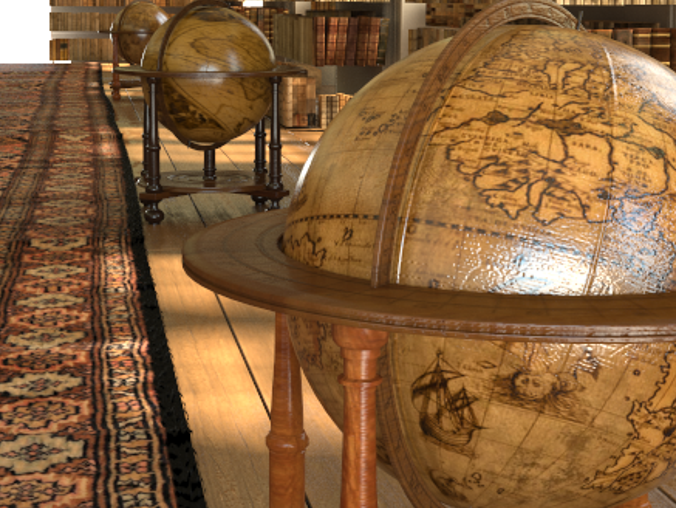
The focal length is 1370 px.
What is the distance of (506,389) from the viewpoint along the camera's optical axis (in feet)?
7.16

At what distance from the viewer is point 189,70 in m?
8.62

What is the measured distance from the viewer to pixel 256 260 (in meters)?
2.38

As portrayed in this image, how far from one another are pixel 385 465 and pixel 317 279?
16.3 inches

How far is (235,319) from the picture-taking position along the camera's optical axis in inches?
244

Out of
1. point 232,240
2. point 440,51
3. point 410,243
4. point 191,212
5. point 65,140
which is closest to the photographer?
point 410,243

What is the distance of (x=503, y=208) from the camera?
2.16m

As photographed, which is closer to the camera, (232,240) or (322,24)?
(232,240)

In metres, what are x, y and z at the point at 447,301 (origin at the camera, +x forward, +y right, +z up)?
(2.08, 0.17, -0.07)

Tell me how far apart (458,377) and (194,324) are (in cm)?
400

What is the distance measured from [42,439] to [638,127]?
8.96 ft

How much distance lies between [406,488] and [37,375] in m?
3.12

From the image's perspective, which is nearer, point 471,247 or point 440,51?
point 471,247

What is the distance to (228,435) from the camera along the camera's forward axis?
4.58 metres

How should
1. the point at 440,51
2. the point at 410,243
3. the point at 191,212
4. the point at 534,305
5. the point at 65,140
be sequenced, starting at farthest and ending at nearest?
the point at 65,140, the point at 191,212, the point at 440,51, the point at 410,243, the point at 534,305

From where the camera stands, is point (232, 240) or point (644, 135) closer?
point (644, 135)

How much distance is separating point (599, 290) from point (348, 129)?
0.54m

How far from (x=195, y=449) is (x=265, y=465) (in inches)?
10.6

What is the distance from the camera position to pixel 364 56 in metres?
15.2

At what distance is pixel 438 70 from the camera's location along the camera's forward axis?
7.42ft

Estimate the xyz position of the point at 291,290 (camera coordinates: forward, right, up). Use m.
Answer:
(2.15, -0.07, -0.06)

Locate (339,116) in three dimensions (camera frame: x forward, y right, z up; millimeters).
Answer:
(2484, 3, 249)

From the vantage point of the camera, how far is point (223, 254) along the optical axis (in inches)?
95.9
